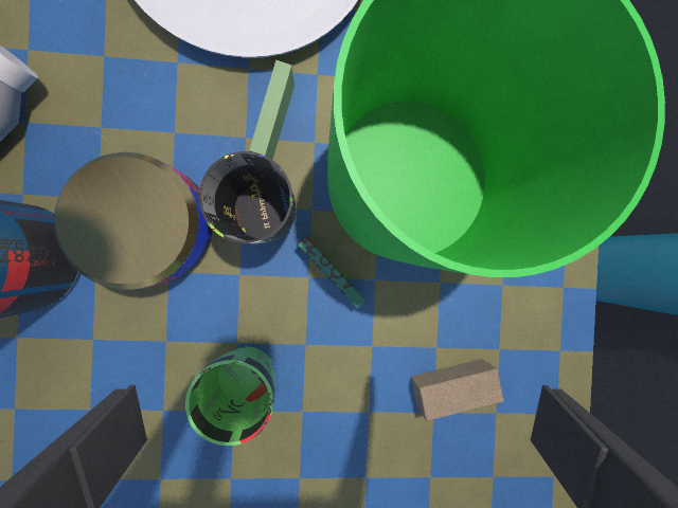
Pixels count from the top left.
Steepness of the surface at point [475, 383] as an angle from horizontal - 0°
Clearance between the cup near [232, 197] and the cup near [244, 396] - 7 centimetres
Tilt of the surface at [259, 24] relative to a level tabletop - 0°
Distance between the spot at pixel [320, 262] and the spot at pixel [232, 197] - 8 centimetres
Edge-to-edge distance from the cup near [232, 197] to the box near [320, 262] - 1 centimetre
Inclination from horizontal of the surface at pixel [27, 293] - 90°
